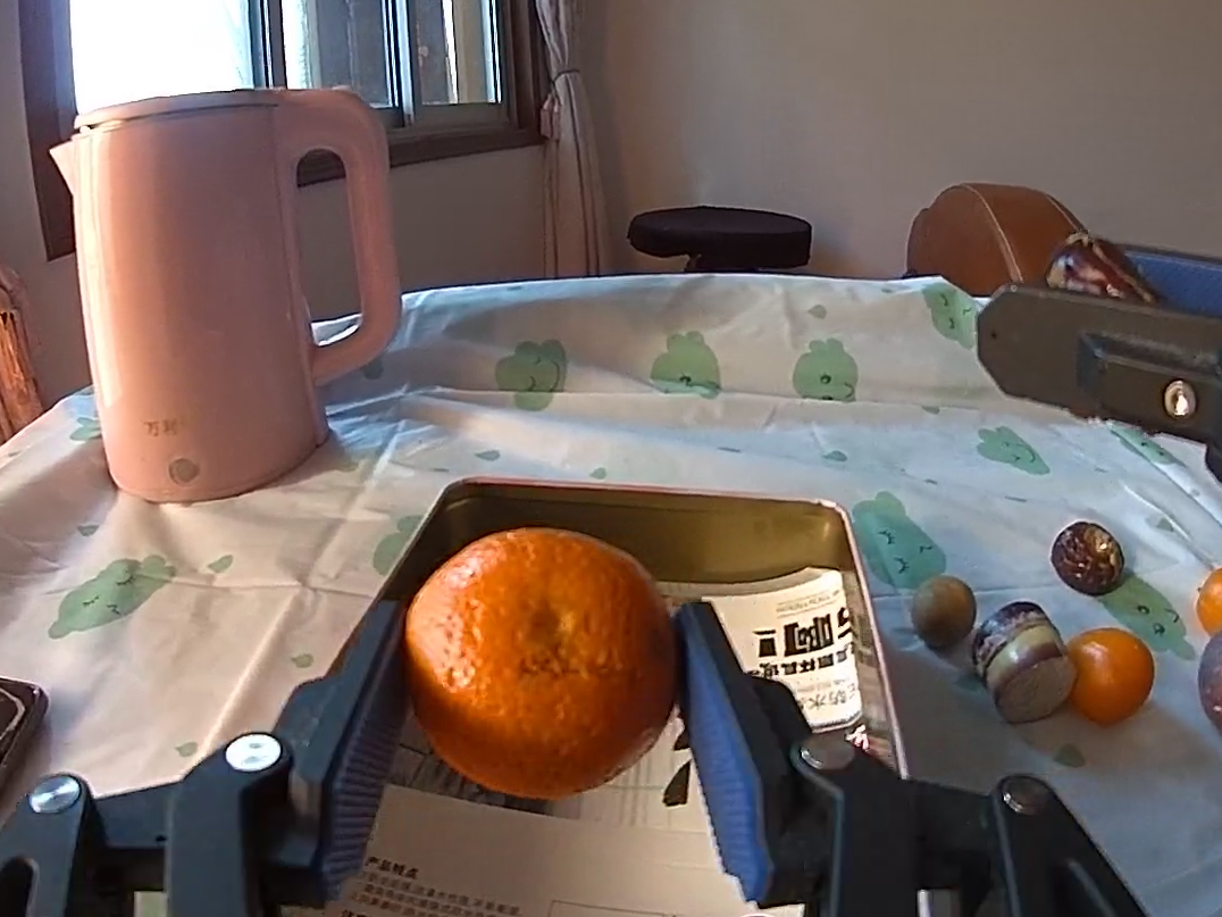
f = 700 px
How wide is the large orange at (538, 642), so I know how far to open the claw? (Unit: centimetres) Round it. 4
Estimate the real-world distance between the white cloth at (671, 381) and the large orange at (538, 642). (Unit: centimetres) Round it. 34
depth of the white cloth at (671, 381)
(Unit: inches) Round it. 17
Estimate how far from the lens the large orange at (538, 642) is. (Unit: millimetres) 99
